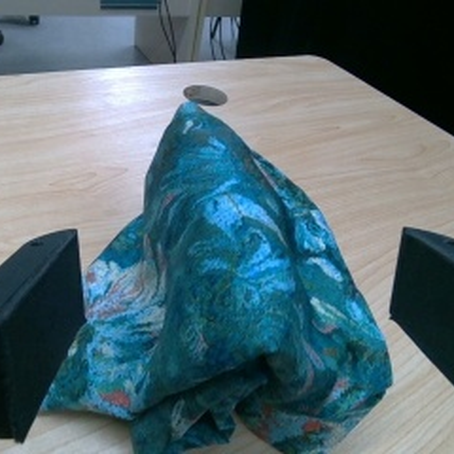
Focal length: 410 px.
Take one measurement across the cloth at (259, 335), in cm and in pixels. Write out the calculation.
True size: about 15.1 cm
Edges: (105, 249), (377, 401)
Apparent size = sqrt((377 - 105)^2 + (401 - 249)^2) = 312 px
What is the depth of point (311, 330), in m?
0.157
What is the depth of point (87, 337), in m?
0.183
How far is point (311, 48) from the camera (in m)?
1.306
